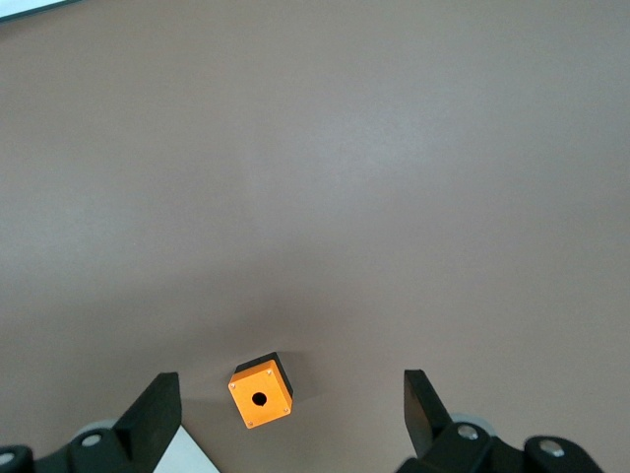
range the orange cube at (261, 398) to the spot at pixel (81, 377) = 31.7 cm
range the spot at pixel (582, 288) to the spot at pixel (219, 435) = 64.8 cm
range the spot at pixel (388, 402) to the spot at pixel (581, 154) = 50.0 cm
